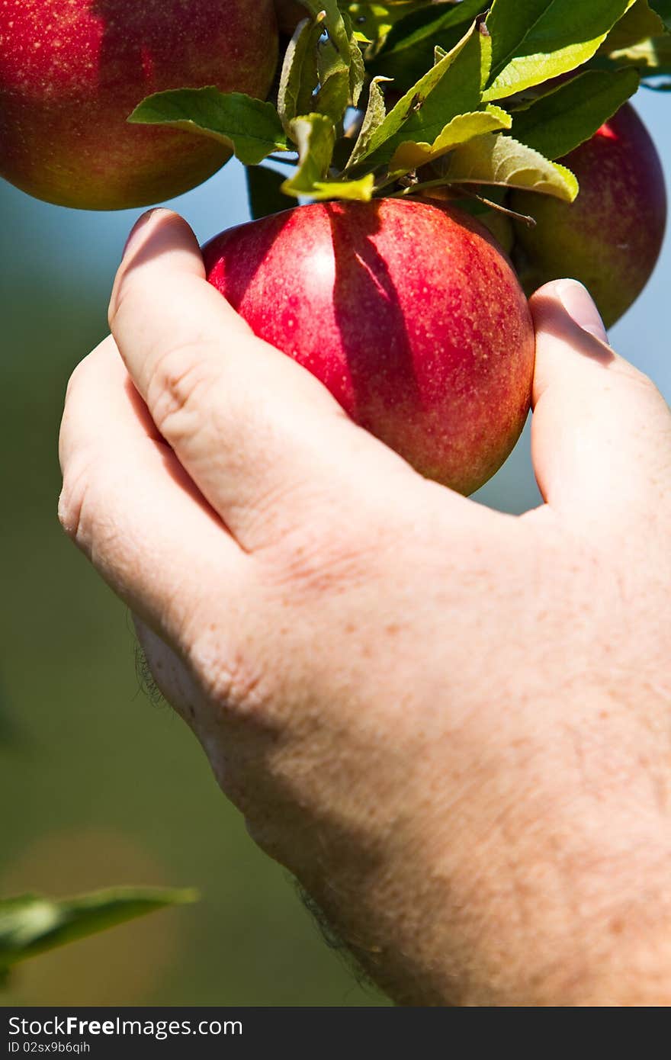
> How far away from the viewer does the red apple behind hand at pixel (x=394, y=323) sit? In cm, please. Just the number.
35.8
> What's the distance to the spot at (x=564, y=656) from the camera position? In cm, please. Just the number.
32.8
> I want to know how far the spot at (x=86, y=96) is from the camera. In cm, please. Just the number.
36.8
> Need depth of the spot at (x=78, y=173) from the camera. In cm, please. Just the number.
37.9
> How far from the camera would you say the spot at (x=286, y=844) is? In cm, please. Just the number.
34.3
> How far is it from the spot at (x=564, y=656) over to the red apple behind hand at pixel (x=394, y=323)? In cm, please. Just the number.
8.2
